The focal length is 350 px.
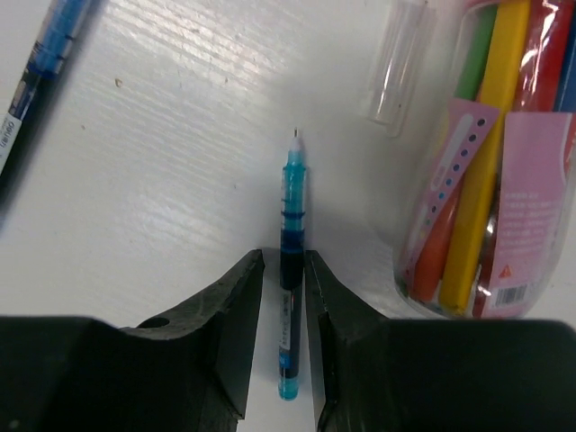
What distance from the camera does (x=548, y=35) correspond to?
9.0 cm

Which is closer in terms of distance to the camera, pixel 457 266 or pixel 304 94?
pixel 457 266

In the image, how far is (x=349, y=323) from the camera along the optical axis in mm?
75

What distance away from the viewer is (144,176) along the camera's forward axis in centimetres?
13.9

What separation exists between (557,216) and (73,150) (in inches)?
6.61

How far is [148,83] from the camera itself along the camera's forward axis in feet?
0.421

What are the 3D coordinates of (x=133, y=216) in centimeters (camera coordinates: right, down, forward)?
(-6.7, 0.1, 14.4)

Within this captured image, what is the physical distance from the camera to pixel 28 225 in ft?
0.480

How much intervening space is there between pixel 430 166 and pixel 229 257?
3.42 inches

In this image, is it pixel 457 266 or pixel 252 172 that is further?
pixel 252 172

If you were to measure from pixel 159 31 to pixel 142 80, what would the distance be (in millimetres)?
18

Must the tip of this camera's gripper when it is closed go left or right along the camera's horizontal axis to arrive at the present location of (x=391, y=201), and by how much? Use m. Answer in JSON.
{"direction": "right", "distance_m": 0.044}

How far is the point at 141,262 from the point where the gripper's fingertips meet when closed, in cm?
6.0

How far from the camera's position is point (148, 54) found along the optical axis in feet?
0.410

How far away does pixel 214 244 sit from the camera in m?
0.148

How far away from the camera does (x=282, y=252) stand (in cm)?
14.3

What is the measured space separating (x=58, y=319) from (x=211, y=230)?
11.1cm

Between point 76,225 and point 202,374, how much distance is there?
11.3 cm

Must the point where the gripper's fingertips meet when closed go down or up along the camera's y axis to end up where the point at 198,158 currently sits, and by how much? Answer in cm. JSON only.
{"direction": "up", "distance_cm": 4.0}

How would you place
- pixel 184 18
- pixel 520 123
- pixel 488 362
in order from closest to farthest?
pixel 488 362
pixel 520 123
pixel 184 18

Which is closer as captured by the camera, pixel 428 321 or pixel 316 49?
pixel 428 321

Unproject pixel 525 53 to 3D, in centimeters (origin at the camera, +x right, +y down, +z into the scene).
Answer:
(6.0, -4.2, 9.2)

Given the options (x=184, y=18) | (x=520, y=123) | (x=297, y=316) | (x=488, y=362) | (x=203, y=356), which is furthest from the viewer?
(x=297, y=316)

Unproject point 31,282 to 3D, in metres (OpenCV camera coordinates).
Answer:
(-0.117, 0.031, 0.155)

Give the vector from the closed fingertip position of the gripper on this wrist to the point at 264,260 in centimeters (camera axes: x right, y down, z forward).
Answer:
(-0.8, 0.1, 0.1)

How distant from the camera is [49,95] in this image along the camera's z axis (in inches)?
5.05

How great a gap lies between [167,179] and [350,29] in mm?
88
